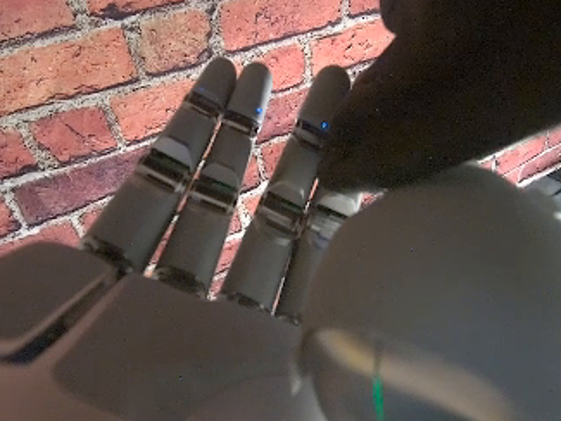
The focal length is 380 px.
**How far off is the surface at column 159, row 118 from whoever took this picture (cm)?**
About 51.0 cm.

**How much extra depth does the surface at column 73, row 152 have over the surface at column 64, row 21 (cm)?**
By about 6.9 cm.

**How much distance lies between the surface at column 119, row 100 and the surface at column 159, row 118, point to point (cm)?**
Best guess: 5.2 cm.

**What's the depth of the surface at column 275, row 87 in this frame (cm)?**
56.4 cm, roughly.

